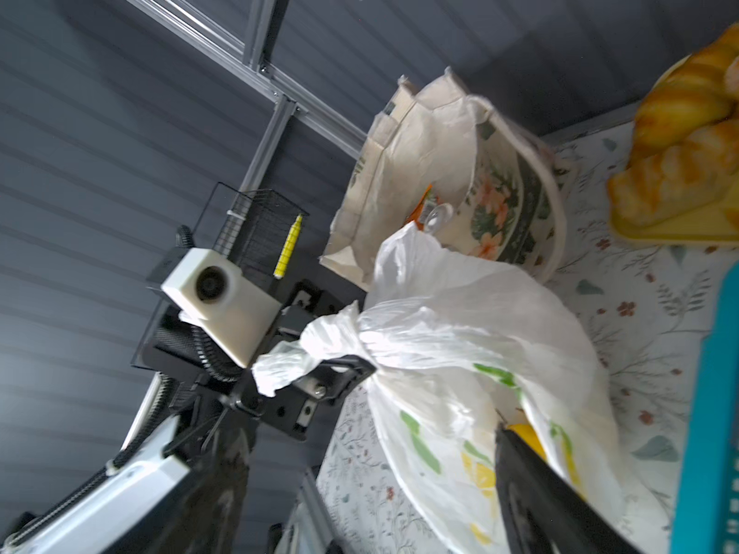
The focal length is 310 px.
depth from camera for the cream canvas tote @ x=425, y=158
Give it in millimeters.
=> 488 millimeters
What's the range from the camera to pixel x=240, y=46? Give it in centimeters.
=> 61.8 centimeters
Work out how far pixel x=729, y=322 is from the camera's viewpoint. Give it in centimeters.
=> 19.0 centimeters
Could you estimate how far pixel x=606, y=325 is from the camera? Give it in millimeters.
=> 338 millimeters
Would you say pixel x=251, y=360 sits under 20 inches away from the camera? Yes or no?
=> Yes
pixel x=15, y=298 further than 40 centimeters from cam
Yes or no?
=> Yes
